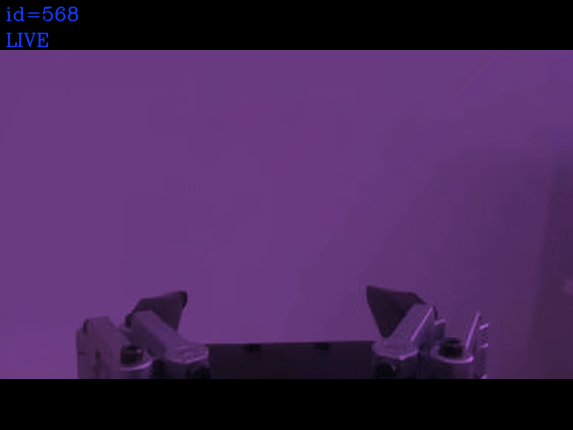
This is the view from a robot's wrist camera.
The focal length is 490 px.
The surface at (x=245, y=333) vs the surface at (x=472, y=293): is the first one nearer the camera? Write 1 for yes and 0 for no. 1
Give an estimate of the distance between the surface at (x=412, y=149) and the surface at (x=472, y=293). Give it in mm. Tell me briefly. They're about 195 millimetres apart.
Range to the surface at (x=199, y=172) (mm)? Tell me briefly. It's roughly 532 millimetres from the lens.
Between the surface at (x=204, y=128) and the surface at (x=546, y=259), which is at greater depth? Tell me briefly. That would be the surface at (x=546, y=259).
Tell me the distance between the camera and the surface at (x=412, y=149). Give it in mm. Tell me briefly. Estimated at 606 millimetres.
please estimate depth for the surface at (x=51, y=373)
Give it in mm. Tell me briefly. The surface at (x=51, y=373) sits about 488 millimetres away.
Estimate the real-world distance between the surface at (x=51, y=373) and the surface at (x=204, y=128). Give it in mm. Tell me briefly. Around 298 millimetres, point to point.
